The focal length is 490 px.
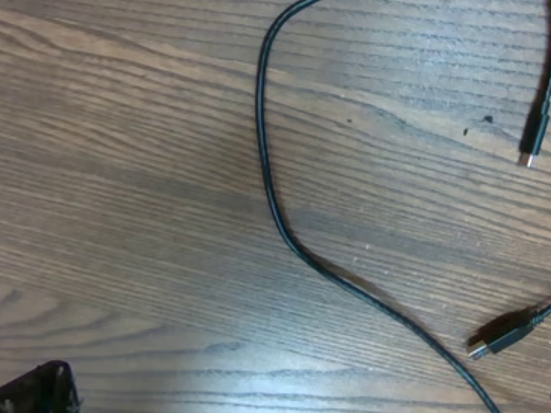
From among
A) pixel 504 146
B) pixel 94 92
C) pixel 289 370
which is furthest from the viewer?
pixel 289 370

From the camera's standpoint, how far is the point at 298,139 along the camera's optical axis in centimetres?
27.9

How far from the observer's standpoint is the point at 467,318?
289 millimetres

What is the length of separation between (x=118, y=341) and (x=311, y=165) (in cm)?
16.7

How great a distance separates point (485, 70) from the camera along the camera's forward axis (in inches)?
10.19

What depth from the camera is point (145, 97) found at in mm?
285

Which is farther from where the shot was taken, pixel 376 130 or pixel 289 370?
pixel 289 370

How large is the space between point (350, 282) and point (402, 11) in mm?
156

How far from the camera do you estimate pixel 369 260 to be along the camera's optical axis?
11.36 inches

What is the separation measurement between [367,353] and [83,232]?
188mm

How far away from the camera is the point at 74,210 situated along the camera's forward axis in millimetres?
304

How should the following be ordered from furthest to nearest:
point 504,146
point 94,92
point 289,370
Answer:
1. point 289,370
2. point 94,92
3. point 504,146

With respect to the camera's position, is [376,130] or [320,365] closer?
[376,130]

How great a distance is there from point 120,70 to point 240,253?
4.90 inches

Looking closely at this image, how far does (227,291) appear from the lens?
303 mm

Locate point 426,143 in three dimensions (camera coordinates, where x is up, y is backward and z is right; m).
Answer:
(0.035, -0.271, 0.085)

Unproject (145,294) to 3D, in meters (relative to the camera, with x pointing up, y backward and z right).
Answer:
(-0.055, -0.310, -0.079)

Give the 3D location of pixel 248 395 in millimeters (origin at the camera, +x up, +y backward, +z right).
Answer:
(-122, -317, -17)

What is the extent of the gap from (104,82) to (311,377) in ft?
0.707

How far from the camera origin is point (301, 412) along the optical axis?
12.41 inches

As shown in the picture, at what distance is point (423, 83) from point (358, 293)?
5.00 inches

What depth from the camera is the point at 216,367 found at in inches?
12.40
